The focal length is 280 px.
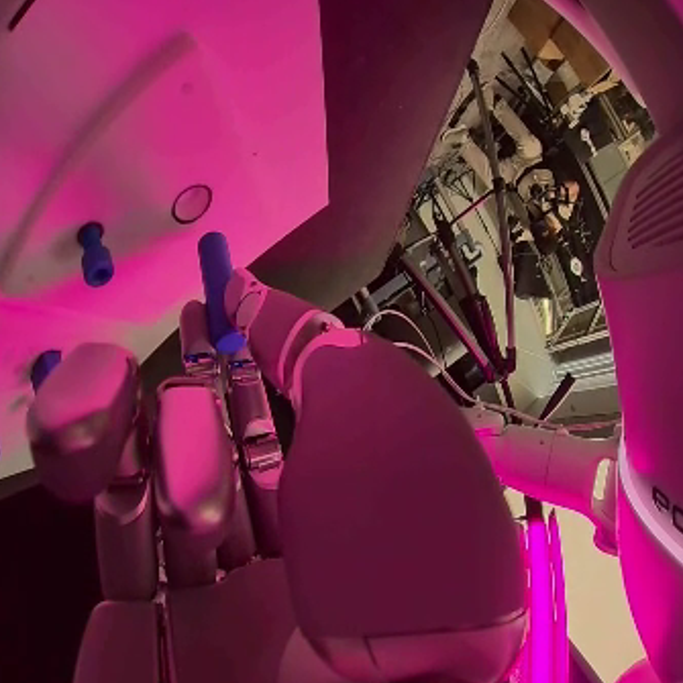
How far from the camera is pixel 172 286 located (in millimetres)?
161

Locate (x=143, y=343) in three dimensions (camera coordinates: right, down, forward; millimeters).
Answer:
(-162, -4, 189)

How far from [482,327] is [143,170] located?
708mm

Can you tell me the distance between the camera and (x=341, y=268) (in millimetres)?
421

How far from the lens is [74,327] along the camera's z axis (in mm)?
110

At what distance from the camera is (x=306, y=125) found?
140 millimetres

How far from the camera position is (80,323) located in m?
0.113

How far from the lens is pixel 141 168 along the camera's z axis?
0.085m

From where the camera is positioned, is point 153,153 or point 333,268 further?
point 333,268

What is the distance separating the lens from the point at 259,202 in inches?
6.49

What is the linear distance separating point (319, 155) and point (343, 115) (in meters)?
0.028

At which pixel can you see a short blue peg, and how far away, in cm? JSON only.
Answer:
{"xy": [92, 253], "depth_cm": 7.9}

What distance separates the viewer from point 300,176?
17.5cm

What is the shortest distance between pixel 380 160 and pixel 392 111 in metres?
0.050

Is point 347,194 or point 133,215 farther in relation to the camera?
point 347,194

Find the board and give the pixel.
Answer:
[68,72]

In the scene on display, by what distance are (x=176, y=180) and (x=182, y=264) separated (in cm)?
5.9

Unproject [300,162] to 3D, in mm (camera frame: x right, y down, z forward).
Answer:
(-23, -92, 162)

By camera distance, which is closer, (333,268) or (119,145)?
(119,145)
